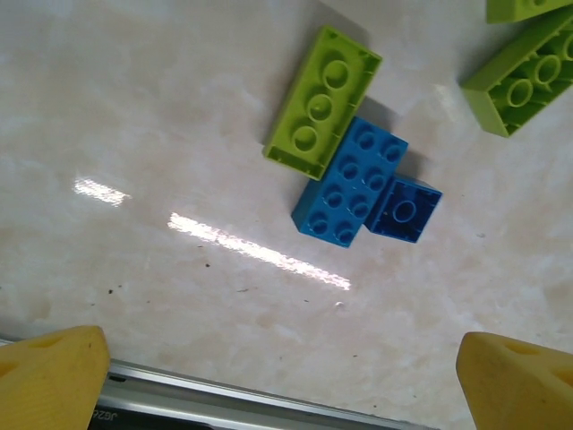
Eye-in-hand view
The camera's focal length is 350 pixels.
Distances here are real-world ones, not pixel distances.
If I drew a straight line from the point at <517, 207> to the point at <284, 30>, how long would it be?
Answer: About 0.188 meters apart.
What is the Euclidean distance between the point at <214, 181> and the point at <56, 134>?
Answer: About 0.074 meters apart.
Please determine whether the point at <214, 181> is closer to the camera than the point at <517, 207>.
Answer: yep
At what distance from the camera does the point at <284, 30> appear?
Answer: Approximately 0.159 meters.
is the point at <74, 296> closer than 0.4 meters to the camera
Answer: yep
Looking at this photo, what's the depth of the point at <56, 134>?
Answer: The camera is 0.159 meters from the point at <56, 134>.
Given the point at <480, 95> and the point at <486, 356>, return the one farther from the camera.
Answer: Farther: the point at <480, 95>
